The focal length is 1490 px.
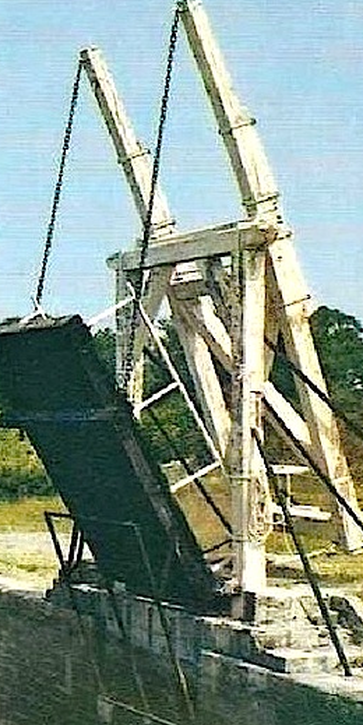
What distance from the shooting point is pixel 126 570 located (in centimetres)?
1564

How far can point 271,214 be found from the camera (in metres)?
14.4

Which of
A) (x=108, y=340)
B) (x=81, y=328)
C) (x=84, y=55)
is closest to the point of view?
(x=81, y=328)

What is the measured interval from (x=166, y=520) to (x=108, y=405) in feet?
4.17

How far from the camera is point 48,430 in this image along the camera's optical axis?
15.3m

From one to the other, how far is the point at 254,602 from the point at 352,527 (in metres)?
1.53

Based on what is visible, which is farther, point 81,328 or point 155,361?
point 155,361

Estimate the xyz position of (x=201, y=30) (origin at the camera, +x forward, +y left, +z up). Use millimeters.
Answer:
(14871, -202, 3315)

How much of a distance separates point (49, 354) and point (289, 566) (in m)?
4.42

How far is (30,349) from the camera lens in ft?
47.2

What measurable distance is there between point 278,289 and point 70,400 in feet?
7.53

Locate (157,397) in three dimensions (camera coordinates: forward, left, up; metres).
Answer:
(15.22, 0.25, -0.36)

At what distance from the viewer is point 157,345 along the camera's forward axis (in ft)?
51.1

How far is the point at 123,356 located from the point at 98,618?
9.44 feet

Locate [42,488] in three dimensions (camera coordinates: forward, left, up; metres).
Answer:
(32.59, 3.05, -2.76)

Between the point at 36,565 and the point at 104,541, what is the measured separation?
6.26 meters

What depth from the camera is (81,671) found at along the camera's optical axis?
55.2ft

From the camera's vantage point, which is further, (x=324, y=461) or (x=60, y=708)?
(x=60, y=708)

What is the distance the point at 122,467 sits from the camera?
14.4 m

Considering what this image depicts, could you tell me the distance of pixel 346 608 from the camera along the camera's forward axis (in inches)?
593

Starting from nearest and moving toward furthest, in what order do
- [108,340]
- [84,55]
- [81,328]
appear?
[81,328] < [84,55] < [108,340]

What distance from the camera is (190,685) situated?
1438cm
